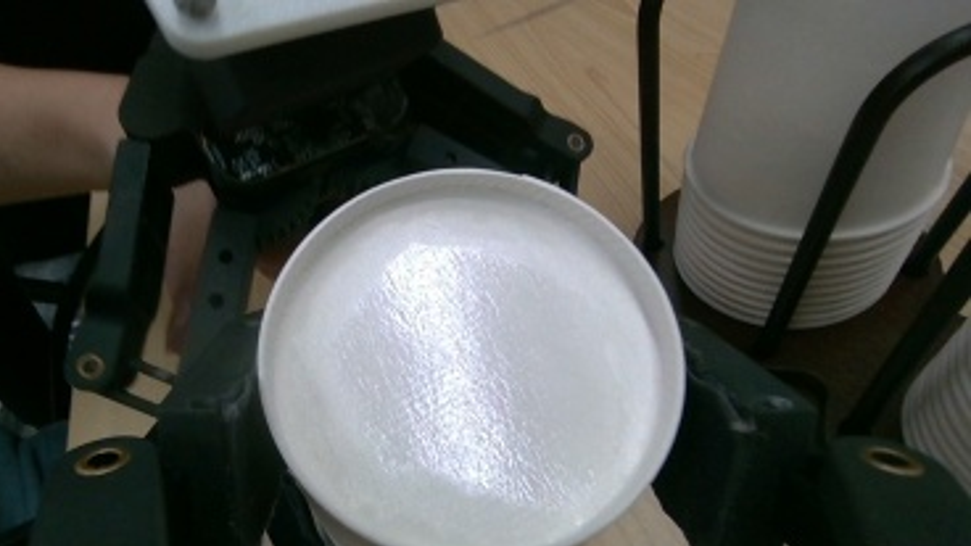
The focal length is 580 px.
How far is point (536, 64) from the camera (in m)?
0.369
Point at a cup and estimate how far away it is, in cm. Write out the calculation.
Pixel: (473, 367)
Edge pixels: (289, 471), (659, 286)
Span in pixels = sqrt((659 - 289)^2 + (471 - 286)^2) = 414 px
Actual span ≈ 5.5 cm
Distance from the camera = focal length * actual span / span in pixels = 580 * 5.5 / 414 = 7.7 cm
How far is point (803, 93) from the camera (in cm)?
14.9
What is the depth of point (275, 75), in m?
0.091
